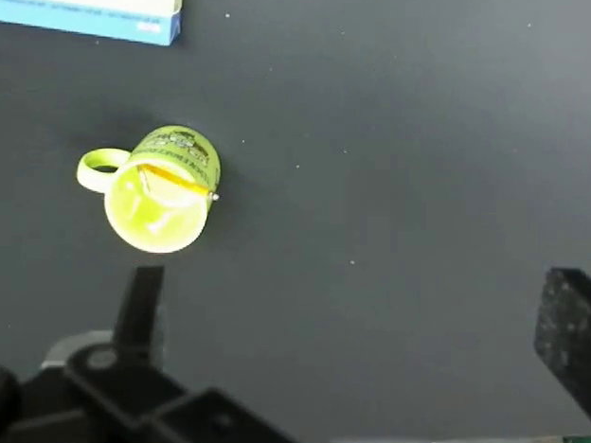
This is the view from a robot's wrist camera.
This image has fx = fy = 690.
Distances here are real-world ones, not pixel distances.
How far does the spot at (39, 45) sit from the spot at (277, 211)? Roughly is fine. Answer in a sentence.
Answer: The estimated distance from the spot at (39, 45) to the spot at (277, 211) is 11 in.
Say which is more distant from the camera: the spot at (487, 131) or the spot at (223, 434). Answer in a sentence.
Answer: Of the spot at (487, 131) and the spot at (223, 434), the one farther from the camera is the spot at (487, 131).
Camera distance of the spot at (39, 45)? Roughly is fine. Answer in a sentence.
Answer: The spot at (39, 45) has a depth from the camera of 24 in.
How far do you reckon the spot at (86, 371) is from the spot at (482, 107)? Roughly is fine. Answer in a sentence.
Answer: The real-world distance between the spot at (86, 371) and the spot at (482, 107) is approximately 22 in.
Please tell me the depth of the spot at (277, 211) as seen from the camera. Roughly is fine. Answer in a sentence.
Answer: The depth of the spot at (277, 211) is 27 in.
The spot at (210, 354) is how far from the spot at (487, 131)? Roughly is fine. Answer in a sentence.
Answer: A straight line from the spot at (487, 131) to the spot at (210, 354) would be 14 in long.
camera to the spot at (210, 354) distance pls
Roughly is fine. Answer in a sentence.
Answer: The spot at (210, 354) lies at roughly 30 in from the camera.
What is the distance between the camera and the spot at (482, 107)? Roughly is fine. Answer in a sentence.
Answer: Measured from the camera, the spot at (482, 107) is 25 in away.
